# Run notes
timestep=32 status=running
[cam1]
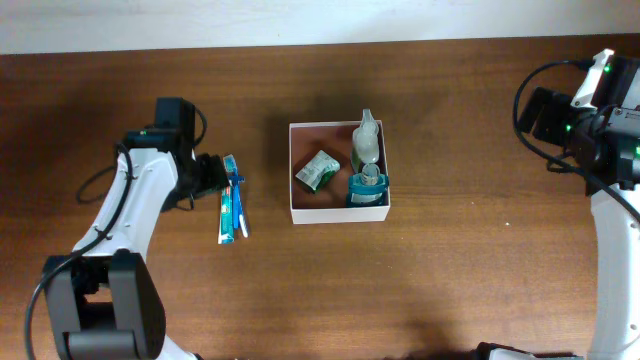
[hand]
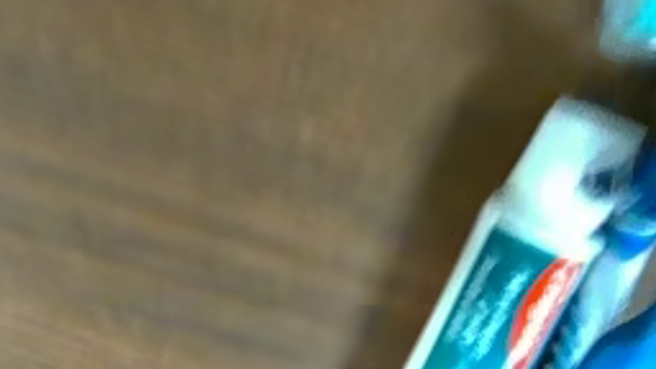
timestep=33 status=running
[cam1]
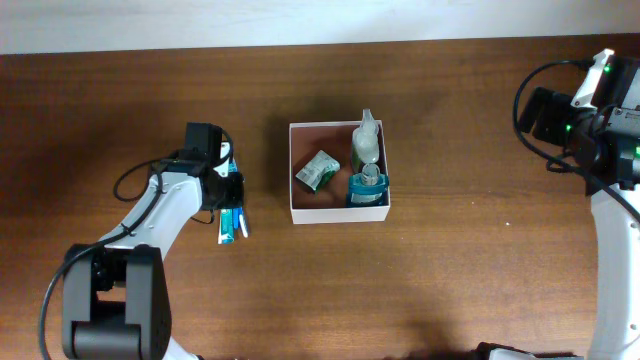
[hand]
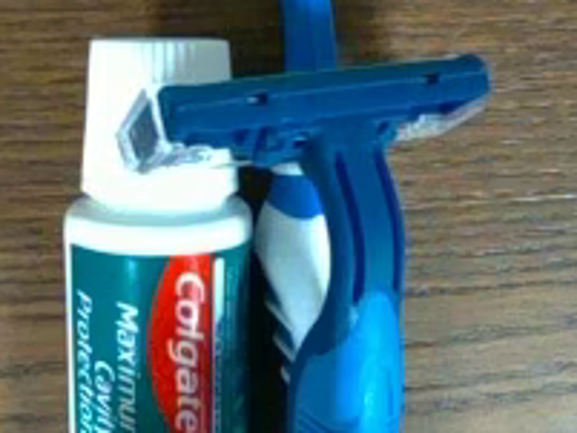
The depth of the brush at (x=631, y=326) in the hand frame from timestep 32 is 6 inches.
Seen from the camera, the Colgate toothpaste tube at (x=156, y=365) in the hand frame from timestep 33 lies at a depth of 4 inches.
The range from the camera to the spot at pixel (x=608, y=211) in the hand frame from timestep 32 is 6 inches.
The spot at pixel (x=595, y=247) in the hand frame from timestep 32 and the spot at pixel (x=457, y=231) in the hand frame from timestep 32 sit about 1 inch from each other.
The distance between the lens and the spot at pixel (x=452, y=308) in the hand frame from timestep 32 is 6 inches.
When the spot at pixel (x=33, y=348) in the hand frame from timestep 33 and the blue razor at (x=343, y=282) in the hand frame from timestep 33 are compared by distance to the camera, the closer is the blue razor at (x=343, y=282) in the hand frame from timestep 33.
